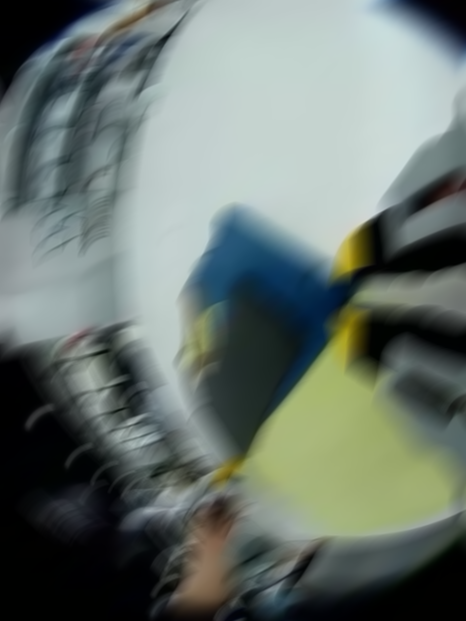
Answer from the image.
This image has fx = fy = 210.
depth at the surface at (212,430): 32.2 cm.
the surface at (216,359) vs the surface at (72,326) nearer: The surface at (216,359).
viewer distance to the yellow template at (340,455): 13.3 cm.
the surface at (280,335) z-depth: 16.3 cm.
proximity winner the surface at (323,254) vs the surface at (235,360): The surface at (323,254).
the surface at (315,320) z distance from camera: 13.5 cm.
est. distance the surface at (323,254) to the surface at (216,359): 19.0 cm.
